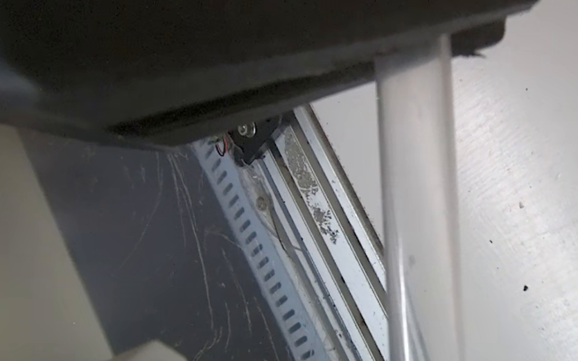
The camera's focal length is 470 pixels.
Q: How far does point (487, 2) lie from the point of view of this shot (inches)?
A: About 3.1 in
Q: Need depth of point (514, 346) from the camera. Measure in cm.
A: About 23.9 cm
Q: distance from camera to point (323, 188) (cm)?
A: About 33.2 cm
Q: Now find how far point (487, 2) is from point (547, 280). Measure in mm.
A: About 193 mm
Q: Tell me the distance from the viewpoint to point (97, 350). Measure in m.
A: About 0.108 m
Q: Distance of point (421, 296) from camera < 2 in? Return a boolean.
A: False
